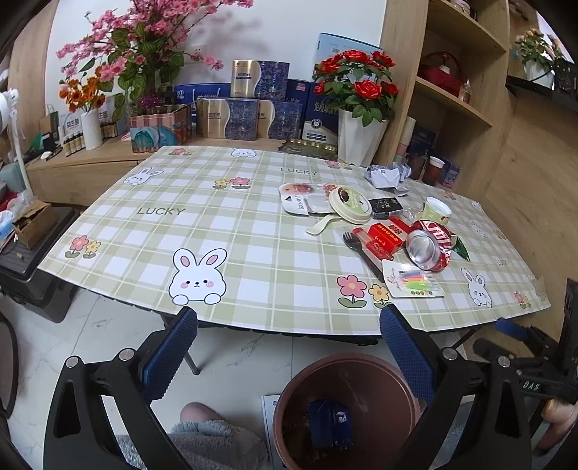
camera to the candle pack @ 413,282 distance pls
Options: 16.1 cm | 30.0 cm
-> 30.0 cm
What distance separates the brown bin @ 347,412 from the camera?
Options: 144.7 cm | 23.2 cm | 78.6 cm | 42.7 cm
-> 42.7 cm
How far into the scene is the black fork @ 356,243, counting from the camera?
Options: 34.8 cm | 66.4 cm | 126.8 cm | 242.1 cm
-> 34.8 cm
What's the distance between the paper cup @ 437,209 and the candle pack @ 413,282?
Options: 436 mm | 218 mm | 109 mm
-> 218 mm
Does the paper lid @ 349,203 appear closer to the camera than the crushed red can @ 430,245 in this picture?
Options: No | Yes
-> No
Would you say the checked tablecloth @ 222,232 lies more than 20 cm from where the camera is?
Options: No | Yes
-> Yes
